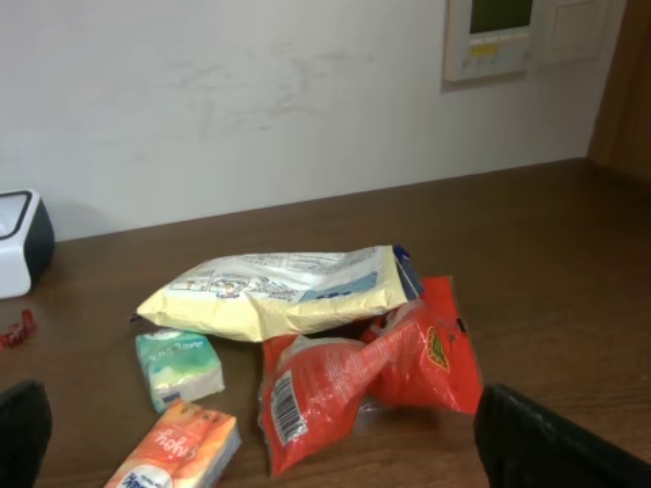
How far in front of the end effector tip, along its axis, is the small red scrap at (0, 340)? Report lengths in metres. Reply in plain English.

In the gripper's forward direction, the gap from the tips to the small red scrap at (0, 340) measures 0.267 metres.

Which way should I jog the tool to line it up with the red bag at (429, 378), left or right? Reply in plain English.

The red bag at (429, 378) lies to the gripper's right.

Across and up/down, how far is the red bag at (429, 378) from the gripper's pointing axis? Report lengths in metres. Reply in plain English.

The in-plane displacement from the gripper axis to the red bag at (429, 378) amounts to 0.097 metres to the right and 0.106 metres down.

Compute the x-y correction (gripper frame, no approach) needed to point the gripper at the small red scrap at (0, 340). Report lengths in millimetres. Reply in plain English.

In the gripper frame, pointing the fingers straight at the small red scrap at (0, 340) calls for a shift of 250 millimetres to the left and 188 millimetres down.

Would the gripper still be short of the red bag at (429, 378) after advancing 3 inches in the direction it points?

yep

